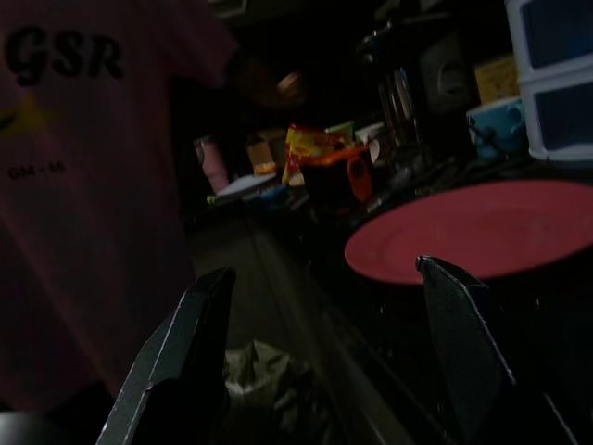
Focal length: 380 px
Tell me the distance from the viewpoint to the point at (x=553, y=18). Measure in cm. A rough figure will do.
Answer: Estimated at 44 centimeters.
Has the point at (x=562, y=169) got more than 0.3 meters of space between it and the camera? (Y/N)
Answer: Y
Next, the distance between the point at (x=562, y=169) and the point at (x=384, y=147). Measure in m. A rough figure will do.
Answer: About 0.40 meters apart.
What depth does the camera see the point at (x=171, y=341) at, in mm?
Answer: The point at (x=171, y=341) sits about 73 millimeters away.
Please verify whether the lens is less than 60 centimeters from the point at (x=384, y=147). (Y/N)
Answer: N
